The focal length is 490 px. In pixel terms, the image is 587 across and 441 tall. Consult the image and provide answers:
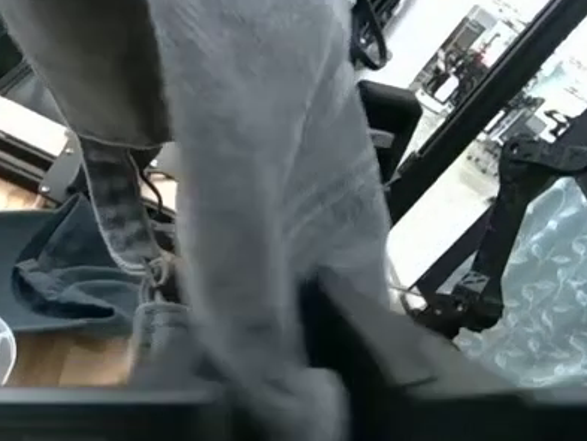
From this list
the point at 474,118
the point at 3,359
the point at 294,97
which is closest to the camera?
the point at 294,97

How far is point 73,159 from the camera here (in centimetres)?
64.2

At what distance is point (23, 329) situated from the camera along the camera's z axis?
1.331 ft

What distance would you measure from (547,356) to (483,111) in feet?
5.89

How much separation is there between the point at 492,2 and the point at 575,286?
3.84 m

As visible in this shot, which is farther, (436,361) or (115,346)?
(115,346)

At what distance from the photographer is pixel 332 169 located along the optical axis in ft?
0.33

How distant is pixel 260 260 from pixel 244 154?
0.02m

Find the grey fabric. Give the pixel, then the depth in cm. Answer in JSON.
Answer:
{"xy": [247, 189], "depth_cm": 8.1}

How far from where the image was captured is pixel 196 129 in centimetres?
7.8

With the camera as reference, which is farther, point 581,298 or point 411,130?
point 581,298

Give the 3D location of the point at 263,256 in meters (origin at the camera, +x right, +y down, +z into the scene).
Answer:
(-0.005, 0.006, 0.081)

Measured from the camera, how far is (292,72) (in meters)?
0.09

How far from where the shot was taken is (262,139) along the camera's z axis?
8.4 centimetres

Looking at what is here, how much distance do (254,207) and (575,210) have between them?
2.34m

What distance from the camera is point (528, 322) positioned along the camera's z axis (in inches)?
85.95

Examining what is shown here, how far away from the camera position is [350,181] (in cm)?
10.5

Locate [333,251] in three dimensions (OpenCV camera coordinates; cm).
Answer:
(0.8, 0.6, 10.3)
